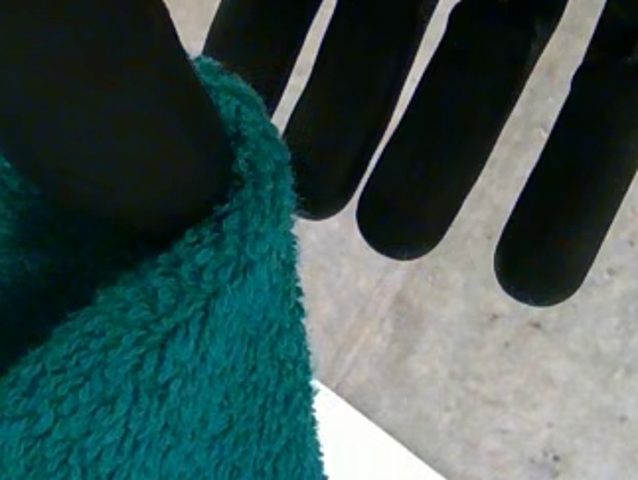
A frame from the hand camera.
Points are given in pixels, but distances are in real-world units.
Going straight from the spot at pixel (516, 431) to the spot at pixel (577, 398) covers 63 mm.
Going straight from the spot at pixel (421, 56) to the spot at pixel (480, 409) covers 336 mm.
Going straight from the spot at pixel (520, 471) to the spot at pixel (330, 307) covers 236 mm.
